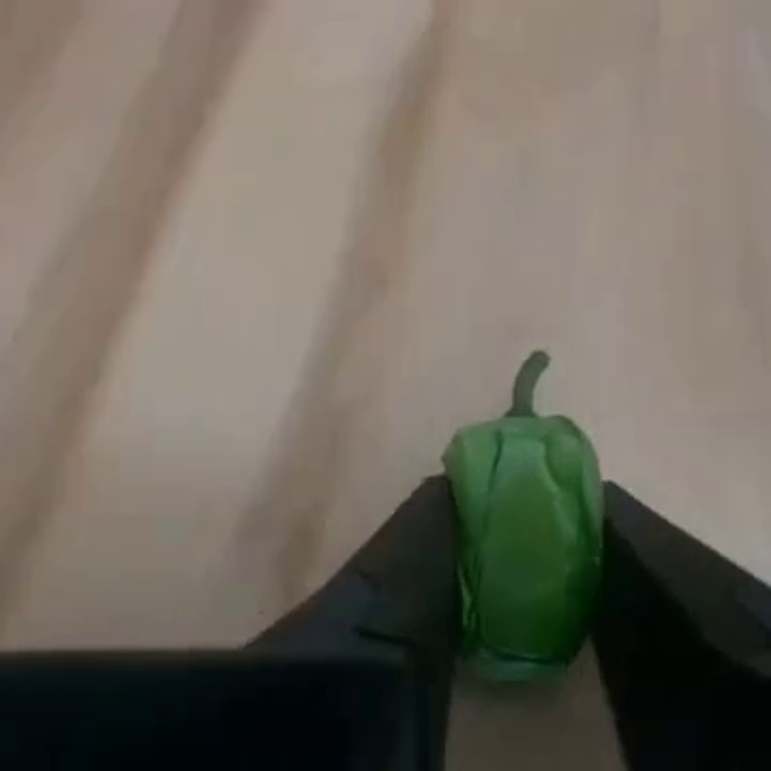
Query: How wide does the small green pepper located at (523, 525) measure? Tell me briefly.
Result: I'd say 2.0 cm.
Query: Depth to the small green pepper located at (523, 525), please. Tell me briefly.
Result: Its depth is about 8.9 cm.
